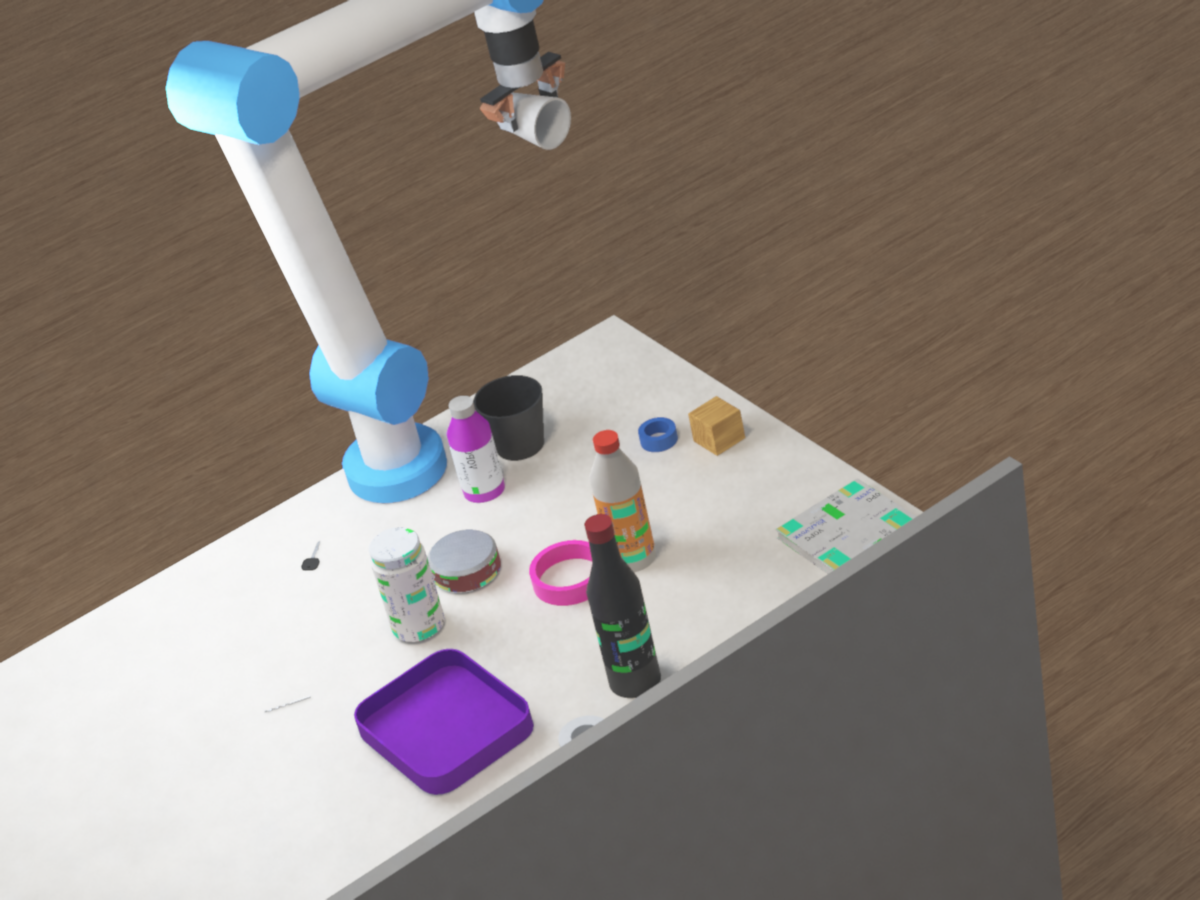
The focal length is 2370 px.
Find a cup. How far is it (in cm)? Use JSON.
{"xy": [513, 415], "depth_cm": 295.8}
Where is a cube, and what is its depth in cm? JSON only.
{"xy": [716, 425], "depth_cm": 292.4}
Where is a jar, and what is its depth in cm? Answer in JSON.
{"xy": [406, 584], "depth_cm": 271.5}
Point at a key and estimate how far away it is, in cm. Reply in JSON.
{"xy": [312, 560], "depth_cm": 292.6}
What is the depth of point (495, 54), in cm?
300.5
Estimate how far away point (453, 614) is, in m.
2.802
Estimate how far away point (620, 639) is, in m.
2.579
